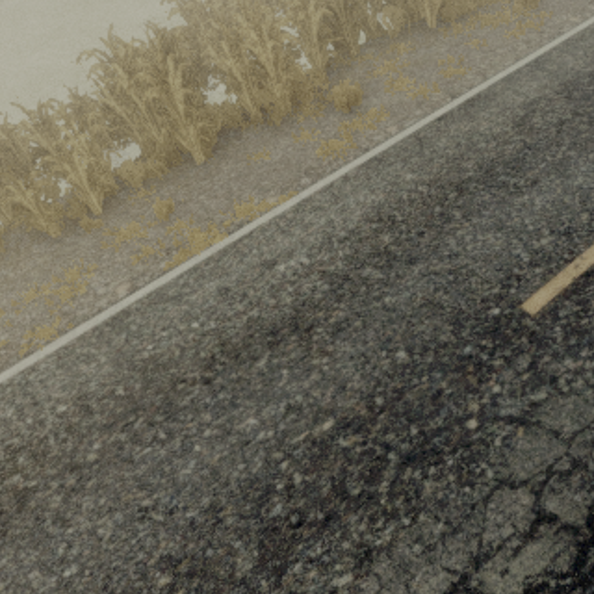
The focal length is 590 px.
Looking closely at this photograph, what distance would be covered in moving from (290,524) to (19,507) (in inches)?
104

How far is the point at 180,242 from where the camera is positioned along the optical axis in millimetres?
8428

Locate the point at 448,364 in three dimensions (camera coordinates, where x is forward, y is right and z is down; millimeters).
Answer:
(5901, 1544, 657)

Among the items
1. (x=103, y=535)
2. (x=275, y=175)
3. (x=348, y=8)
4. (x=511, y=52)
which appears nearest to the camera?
(x=103, y=535)

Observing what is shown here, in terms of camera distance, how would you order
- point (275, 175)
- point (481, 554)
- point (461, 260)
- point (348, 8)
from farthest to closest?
point (348, 8) > point (275, 175) > point (461, 260) > point (481, 554)

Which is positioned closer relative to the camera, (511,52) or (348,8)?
(511,52)

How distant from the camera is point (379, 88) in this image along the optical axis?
33.4ft

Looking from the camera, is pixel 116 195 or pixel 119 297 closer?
pixel 119 297

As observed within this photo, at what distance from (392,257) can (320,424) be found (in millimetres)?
2281

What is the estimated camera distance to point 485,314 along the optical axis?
6180mm

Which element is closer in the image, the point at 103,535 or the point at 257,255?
the point at 103,535

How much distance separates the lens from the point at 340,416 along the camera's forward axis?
19.2 feet

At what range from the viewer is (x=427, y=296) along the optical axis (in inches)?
257

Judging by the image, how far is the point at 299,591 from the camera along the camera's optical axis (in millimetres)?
4957

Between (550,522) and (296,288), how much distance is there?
12.0 feet

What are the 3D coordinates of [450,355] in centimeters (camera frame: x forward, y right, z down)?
(597, 158, 57)

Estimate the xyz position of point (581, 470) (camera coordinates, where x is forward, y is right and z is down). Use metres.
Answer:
(4.95, 2.44, 1.46)

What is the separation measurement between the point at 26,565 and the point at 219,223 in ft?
15.1

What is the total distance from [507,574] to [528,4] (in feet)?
35.2

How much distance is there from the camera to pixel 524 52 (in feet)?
32.4

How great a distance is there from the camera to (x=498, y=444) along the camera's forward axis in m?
5.27

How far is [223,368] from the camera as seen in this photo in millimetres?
6604

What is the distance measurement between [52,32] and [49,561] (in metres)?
15.9
